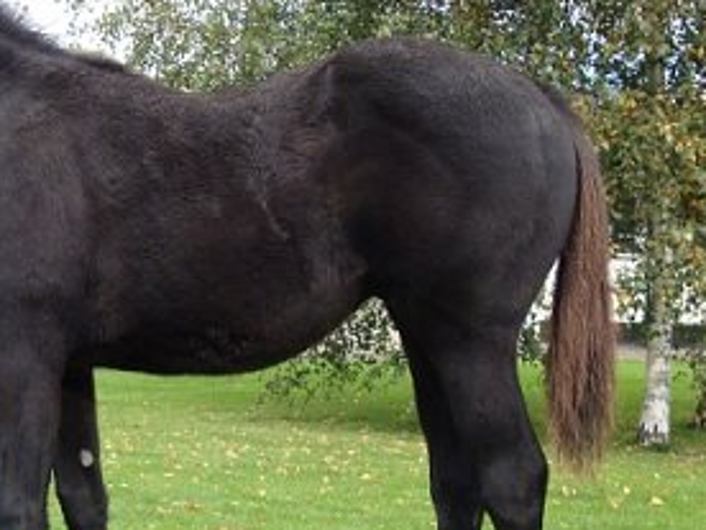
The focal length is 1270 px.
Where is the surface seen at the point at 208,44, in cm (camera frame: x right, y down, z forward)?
(-187, -282, 1645)

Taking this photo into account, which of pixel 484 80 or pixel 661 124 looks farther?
pixel 661 124

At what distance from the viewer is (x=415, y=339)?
180 inches

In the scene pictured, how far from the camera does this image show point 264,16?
15.5m

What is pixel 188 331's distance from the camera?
14.5ft

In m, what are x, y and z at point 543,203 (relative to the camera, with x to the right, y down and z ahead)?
(0.64, -0.21, 4.46)

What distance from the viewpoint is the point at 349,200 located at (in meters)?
4.38

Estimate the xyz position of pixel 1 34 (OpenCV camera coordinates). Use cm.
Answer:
(-132, -87, 475)

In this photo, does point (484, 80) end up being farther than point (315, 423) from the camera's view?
No

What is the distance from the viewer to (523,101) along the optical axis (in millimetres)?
4479

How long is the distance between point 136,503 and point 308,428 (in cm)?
724

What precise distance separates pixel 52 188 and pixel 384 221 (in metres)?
1.15

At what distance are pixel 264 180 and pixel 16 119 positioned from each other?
37.0 inches

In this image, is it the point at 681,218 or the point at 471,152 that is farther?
the point at 681,218

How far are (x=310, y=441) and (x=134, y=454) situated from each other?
2.73 m

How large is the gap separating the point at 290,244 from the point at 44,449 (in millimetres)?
1107

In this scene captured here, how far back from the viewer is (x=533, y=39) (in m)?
14.6

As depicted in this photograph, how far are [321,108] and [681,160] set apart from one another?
30.6 ft

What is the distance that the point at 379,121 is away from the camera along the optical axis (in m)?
4.37

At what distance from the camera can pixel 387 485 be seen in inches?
444

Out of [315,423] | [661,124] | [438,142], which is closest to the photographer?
[438,142]

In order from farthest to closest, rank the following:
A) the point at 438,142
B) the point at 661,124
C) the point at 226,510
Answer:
the point at 661,124
the point at 226,510
the point at 438,142

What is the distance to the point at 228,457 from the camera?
13.2 metres
